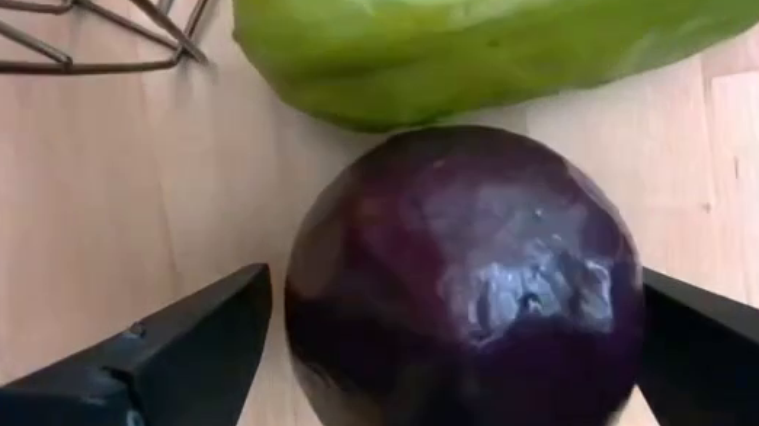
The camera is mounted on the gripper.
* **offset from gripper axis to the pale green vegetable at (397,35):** Left: 9 mm, then up: 55 mm
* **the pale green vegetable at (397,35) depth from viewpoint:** 78 mm
